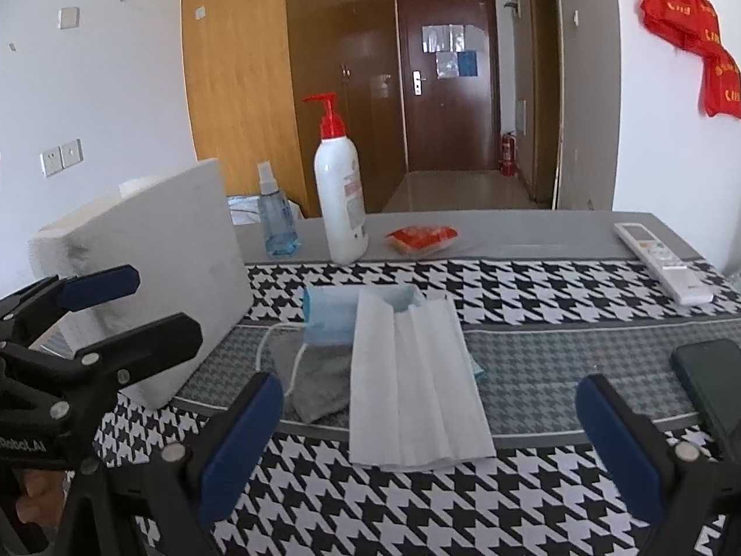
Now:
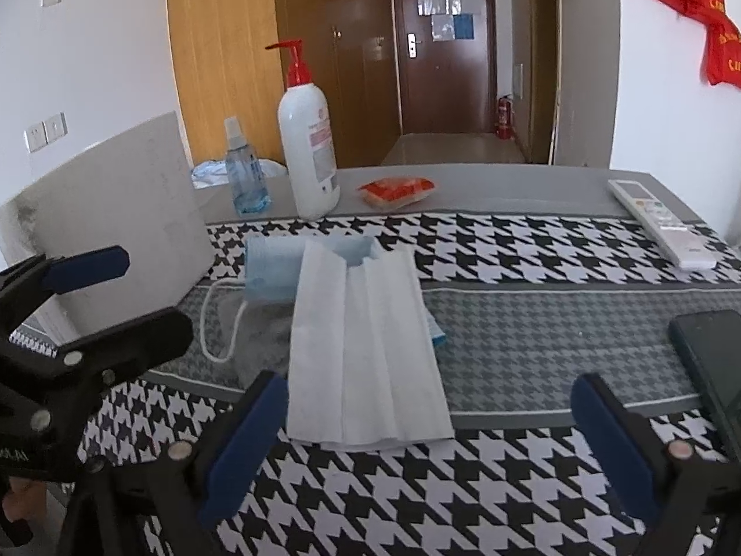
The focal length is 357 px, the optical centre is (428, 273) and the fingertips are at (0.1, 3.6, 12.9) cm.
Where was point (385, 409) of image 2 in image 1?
[437, 434]
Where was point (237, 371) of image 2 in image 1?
[295, 404]
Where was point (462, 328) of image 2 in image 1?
[494, 364]
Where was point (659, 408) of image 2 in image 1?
[664, 425]
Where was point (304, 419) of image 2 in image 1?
[366, 446]
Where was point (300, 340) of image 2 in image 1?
[359, 378]
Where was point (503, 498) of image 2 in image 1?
[539, 503]
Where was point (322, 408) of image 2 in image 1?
[381, 436]
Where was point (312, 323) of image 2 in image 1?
[368, 363]
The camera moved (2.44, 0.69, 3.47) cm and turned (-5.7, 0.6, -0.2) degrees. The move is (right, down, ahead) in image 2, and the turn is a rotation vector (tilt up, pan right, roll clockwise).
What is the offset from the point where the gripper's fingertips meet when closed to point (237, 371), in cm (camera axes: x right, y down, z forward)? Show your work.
Match in image 1: (295, 404)
Lens distortion: too large to triangulate
Estimated depth ≈ 19.0 cm
Right of the camera ≈ -11.7 cm
Down from the camera ≈ 6.0 cm
Offset = (right, down, depth) − fingertips = (-11.7, 6.0, 19.0) − (0.1, 3.6, 12.9) = (-11.8, 2.4, 6.1) cm
Between the fingers? no
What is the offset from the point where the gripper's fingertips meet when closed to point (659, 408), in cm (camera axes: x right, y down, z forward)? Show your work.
Match in image 1: (664, 425)
Lens distortion: too large to triangulate
Estimated depth ≈ 16.3 cm
Right of the camera ≈ 13.3 cm
Down from the camera ≈ 7.8 cm
Offset = (right, down, depth) − fingertips = (13.3, 7.8, 16.3) − (0.1, 3.6, 12.9) = (13.2, 4.2, 3.4) cm
Between the fingers? no
